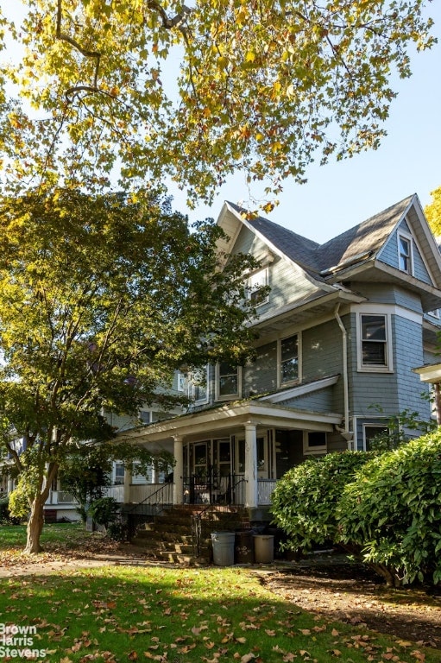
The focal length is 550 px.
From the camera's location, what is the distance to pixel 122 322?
14.4m

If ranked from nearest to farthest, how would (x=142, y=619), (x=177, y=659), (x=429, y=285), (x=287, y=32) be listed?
(x=177, y=659)
(x=142, y=619)
(x=287, y=32)
(x=429, y=285)

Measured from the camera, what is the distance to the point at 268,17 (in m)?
8.43

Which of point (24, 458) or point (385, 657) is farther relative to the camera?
point (24, 458)

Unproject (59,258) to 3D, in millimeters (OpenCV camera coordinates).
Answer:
(-3998, -1806, 13727)

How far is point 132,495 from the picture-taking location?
19.3 metres

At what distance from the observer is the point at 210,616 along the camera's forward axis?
23.5 feet

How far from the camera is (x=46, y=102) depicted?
10398 millimetres

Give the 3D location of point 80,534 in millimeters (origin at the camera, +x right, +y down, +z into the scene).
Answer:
(-5125, 7450, 20312)

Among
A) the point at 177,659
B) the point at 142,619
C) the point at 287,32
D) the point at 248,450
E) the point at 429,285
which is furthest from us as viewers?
the point at 429,285

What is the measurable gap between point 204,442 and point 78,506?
730 centimetres

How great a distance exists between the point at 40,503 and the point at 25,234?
23.5 ft

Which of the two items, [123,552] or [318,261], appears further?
[318,261]

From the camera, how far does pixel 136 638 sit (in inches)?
246

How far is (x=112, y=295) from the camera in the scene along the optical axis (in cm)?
1426

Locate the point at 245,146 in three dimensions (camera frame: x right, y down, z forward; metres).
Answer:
(0.47, -3.47, 10.38)

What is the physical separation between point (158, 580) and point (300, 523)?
2.90 metres

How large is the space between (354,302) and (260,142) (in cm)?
729

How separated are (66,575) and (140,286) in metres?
6.96

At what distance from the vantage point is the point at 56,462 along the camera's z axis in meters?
14.2

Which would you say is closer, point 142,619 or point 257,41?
point 142,619

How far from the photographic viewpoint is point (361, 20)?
30.7ft

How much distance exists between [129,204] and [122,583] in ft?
28.5
